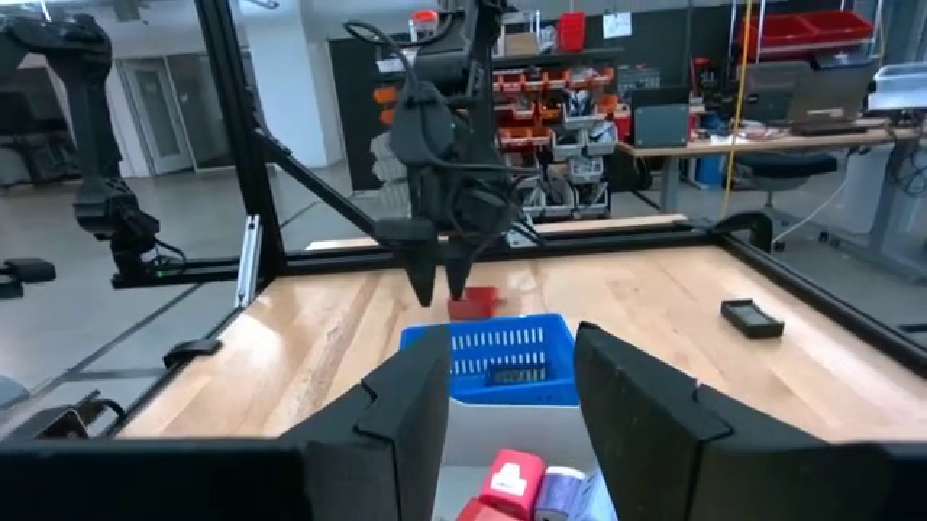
1. What's the left-right separation from the fingertips to the red charger block @ <516, 475>, in cm? No need to be exact. Answer in a sentence.
Seen from the wrist camera, the red charger block @ <516, 475> is offset from the fingertips by 2 centimeters to the right.
2. tcp to the blue basket @ <510, 349> along the approach axis, how far
Give it in cm. No need to be exact. Answer in a sentence.
Measured along the approach axis, the fingertips are short of the blue basket @ <510, 349> by 29 centimeters.
3. In this camera frame, is the blue basket @ <510, 349> above or below where the gripper is pointing, i.e. should it move up or down? Answer in a sentence.
As shown by the wrist cam, the gripper reaches the blue basket @ <510, 349> in aim by moving down.
4. How far must I push the gripper forward so the fingertips line up with the red charger block @ <516, 475>, in cm? No need to be exact. Answer in a sentence.
Ignoring sideways offset, the red charger block @ <516, 475> is ahead of the fingertips along the gripper's pointing direction by 13 centimeters.
